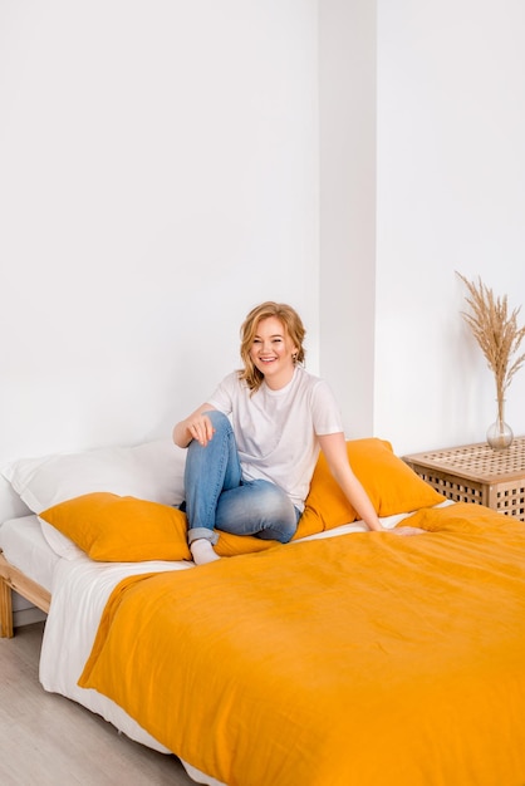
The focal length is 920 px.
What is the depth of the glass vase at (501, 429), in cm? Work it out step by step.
Edge pixels: (498, 403), (511, 445)
True size ≈ 17.2 cm
Size in the image = √((511 − 498)² + (445 − 403)²) = 44 px
Depth = focal length × true size ÷ size in the image = 920 × 17.2 ÷ 44 = 359.6 cm
